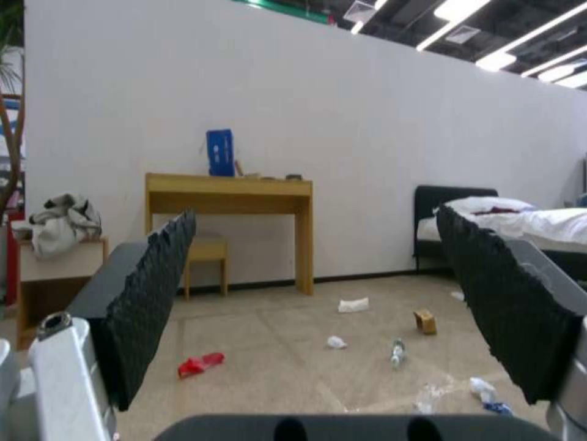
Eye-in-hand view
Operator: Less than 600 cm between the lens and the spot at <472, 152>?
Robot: yes
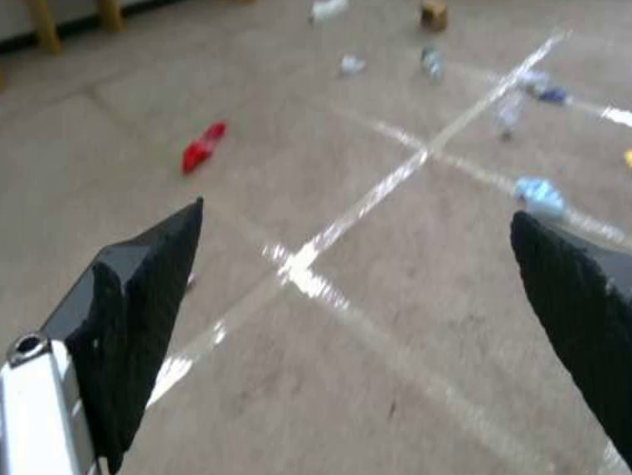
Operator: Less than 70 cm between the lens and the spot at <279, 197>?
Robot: no
